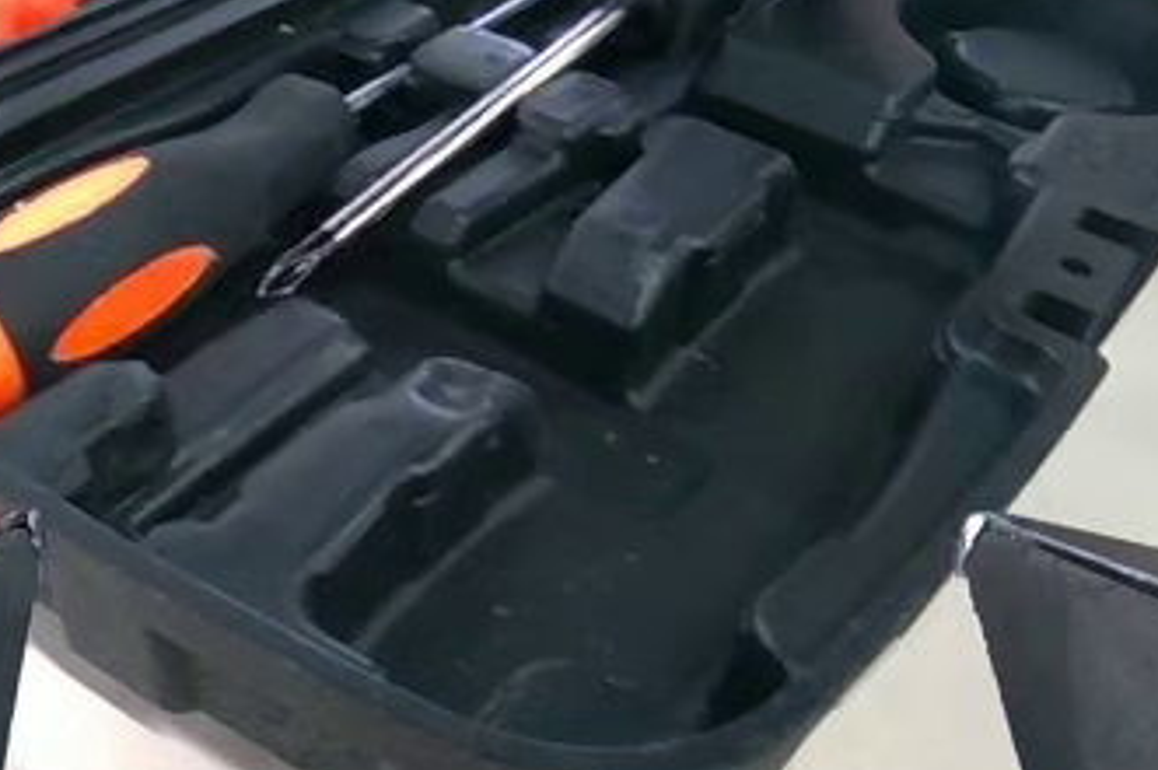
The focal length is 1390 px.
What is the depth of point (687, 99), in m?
0.243
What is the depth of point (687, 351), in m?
0.208
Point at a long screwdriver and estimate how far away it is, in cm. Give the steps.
Position in the image: (120, 243)
Opposite edges: (114, 157), (191, 299)
Size in pixels = sqrt((191 - 114)^2 + (299 - 157)^2) = 162 px
Actual size: about 2.2 cm
Depth = focal length * actual size / size in pixels = 1390 * 2.2 / 162 = 18.9 cm
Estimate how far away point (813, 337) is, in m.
0.213
